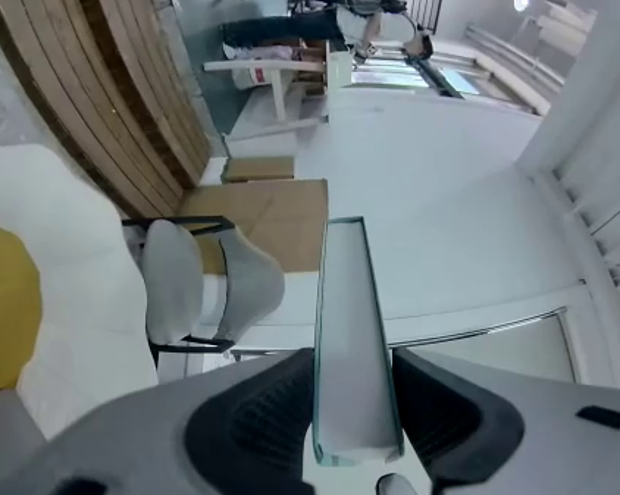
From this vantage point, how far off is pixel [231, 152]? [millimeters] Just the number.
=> 1514
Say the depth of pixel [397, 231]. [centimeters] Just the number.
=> 115.9
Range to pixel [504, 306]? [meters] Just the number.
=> 0.854
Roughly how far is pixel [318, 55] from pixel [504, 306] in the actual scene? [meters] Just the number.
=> 2.492
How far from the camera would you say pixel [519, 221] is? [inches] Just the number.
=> 42.2
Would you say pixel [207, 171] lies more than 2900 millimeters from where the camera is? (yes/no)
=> No.
